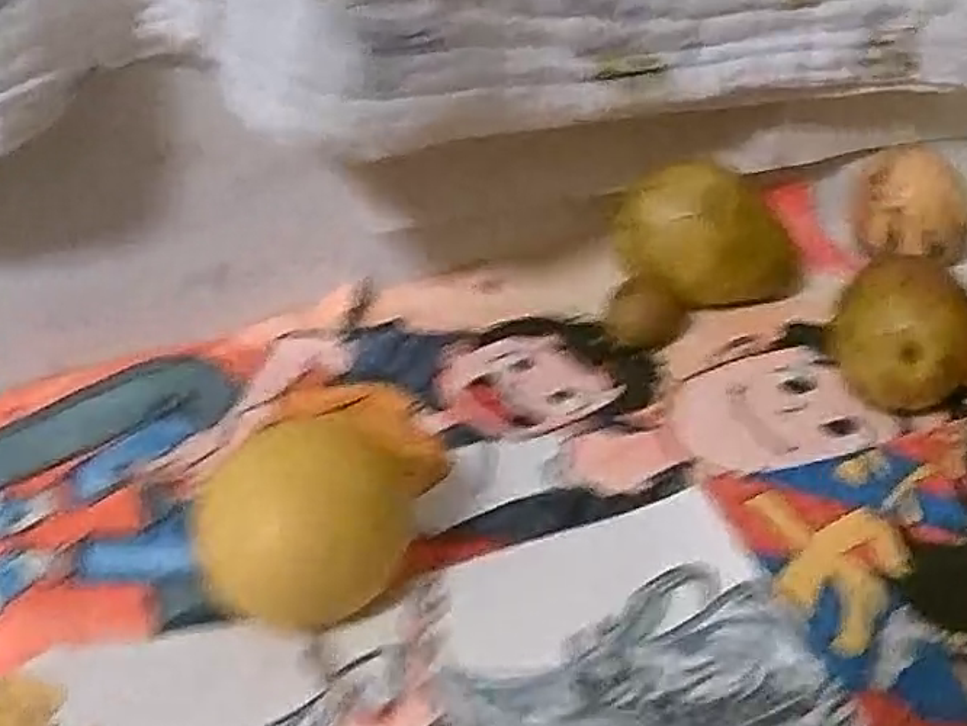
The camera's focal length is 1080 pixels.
<question>Any idea how wide the yellow round fruit located at (302, 520) is?
(A) 6.0 cm (B) 4.3 cm (C) 3.0 cm (D) 8.5 cm</question>
<answer>A</answer>
